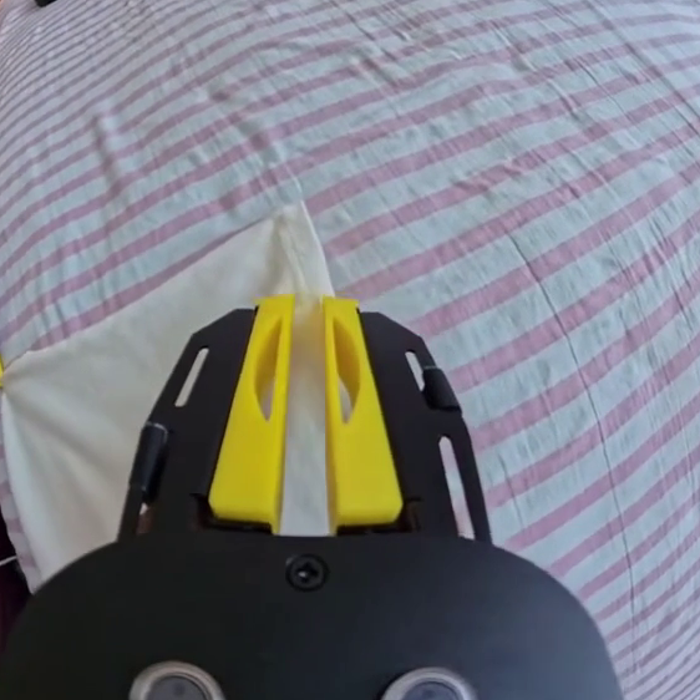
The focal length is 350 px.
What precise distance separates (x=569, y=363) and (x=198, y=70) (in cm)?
43.7

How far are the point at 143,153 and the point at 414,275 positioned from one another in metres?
0.28

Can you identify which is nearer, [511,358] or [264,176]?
[511,358]

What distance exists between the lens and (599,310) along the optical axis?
8.72 inches

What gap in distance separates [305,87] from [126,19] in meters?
0.37

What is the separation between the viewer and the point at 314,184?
0.25 m

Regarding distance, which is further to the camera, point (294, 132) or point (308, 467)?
point (294, 132)

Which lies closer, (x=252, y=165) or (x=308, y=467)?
(x=308, y=467)

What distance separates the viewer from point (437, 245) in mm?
236

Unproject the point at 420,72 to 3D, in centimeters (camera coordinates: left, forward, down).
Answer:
(-7.3, 25.5, -24.9)

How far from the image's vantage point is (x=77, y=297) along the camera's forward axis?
10.17 inches

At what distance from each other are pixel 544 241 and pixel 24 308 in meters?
0.48

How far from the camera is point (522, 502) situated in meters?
0.21

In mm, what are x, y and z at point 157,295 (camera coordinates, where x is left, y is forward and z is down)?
(143, 234, -38)

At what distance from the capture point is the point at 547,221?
0.757 feet

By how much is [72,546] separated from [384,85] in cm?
49.8

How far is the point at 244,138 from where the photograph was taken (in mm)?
259

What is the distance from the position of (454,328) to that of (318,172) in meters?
0.16

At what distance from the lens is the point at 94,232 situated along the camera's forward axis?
0.873ft

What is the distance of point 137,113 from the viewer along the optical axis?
0.27 m

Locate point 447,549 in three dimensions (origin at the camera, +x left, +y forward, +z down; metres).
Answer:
(-0.017, 0.054, 0.034)
